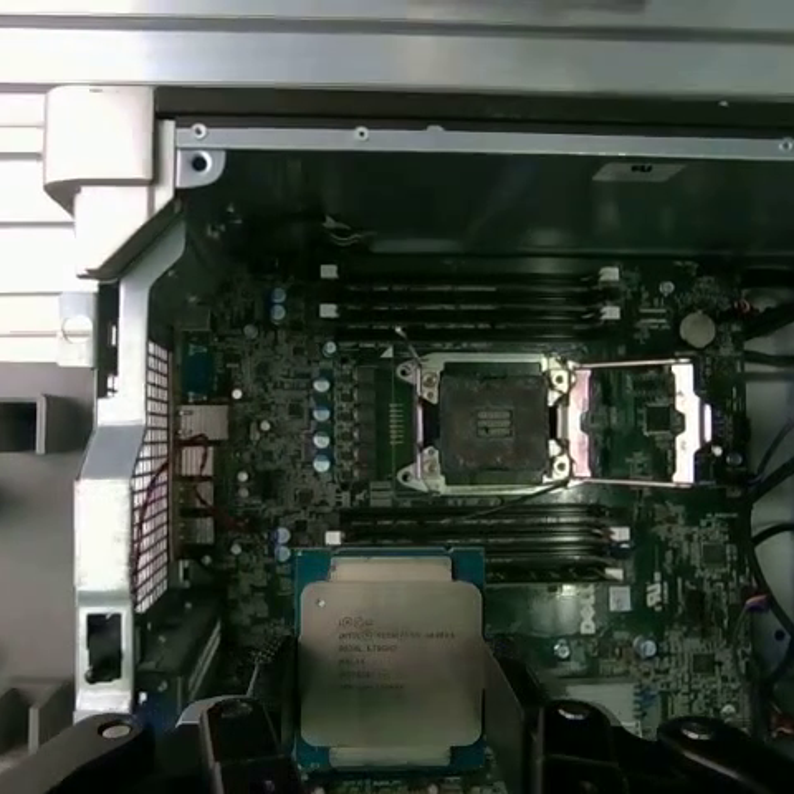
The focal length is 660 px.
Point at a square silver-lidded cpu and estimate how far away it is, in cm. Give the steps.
Location: (389, 649)
Edge pixels: (391, 581), (391, 761)
Size in pixels = 761 - 581 = 180 px
Actual size ~ 4.2 cm
Depth = focal length * actual size / size in pixels = 660 * 4.2 / 180 = 15.4 cm
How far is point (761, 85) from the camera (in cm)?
38.3
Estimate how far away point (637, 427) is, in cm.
35.7
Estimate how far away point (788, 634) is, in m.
0.370
